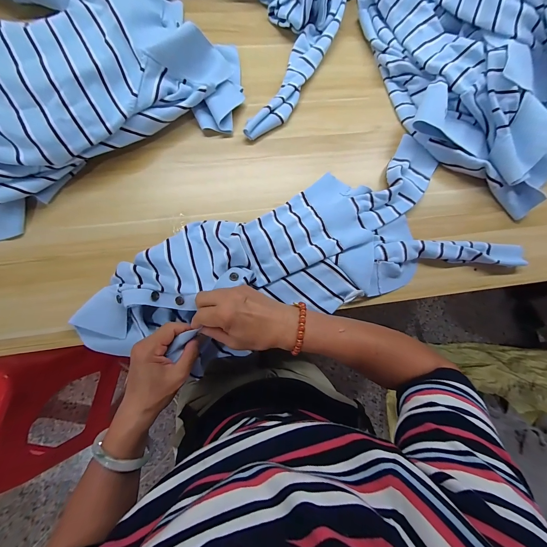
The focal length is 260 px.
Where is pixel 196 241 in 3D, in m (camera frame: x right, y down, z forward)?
(-0.125, -0.051, 0.425)

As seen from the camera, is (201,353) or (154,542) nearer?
(154,542)

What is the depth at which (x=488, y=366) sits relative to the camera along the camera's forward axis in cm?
116.6

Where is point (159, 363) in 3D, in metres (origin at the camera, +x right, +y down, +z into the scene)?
(-0.136, 0.107, 0.312)

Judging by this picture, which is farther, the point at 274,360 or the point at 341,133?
the point at 274,360

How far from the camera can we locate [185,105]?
45.6 cm

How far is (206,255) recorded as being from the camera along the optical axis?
41.6 cm

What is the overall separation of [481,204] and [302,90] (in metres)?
0.419

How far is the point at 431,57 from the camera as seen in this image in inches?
18.96

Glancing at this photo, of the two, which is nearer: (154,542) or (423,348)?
(154,542)

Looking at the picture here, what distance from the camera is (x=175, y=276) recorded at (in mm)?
395

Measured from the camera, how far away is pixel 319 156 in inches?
19.51

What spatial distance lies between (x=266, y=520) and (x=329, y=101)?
2.050 ft

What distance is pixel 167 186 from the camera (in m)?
0.477

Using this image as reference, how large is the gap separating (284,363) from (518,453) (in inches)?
38.37

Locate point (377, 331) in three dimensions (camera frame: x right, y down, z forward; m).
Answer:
(0.127, 0.071, 0.319)

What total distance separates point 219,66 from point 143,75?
132 mm

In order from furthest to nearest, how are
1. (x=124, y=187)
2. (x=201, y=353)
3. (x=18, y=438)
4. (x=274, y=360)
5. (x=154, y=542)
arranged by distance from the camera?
1. (x=18, y=438)
2. (x=274, y=360)
3. (x=124, y=187)
4. (x=201, y=353)
5. (x=154, y=542)

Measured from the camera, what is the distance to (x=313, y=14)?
512 millimetres

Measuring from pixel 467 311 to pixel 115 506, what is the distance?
1488mm

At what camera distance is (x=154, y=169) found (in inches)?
18.86

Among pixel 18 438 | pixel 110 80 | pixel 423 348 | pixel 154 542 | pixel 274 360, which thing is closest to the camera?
pixel 154 542

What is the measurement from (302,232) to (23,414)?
2.575 ft
